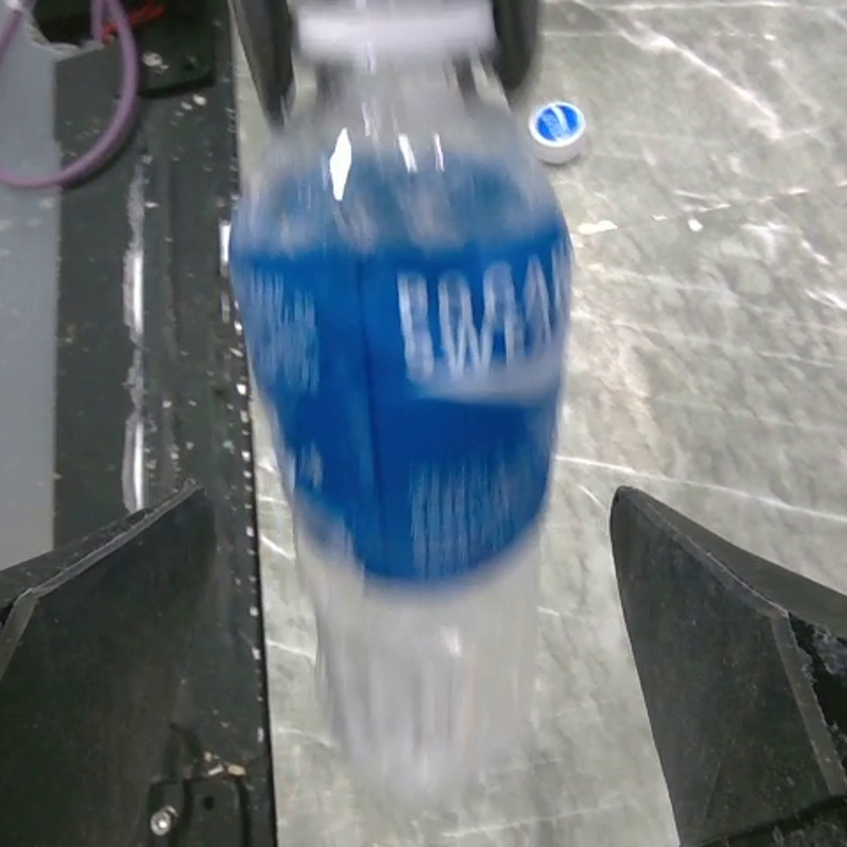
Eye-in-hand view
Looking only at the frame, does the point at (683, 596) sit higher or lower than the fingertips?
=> lower
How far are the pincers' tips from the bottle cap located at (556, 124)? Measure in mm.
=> approx. 306 millimeters
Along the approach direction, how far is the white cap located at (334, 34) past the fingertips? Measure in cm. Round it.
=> approx. 3 centimeters
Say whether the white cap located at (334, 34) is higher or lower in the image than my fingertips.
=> higher
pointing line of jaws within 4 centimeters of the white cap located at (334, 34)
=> no
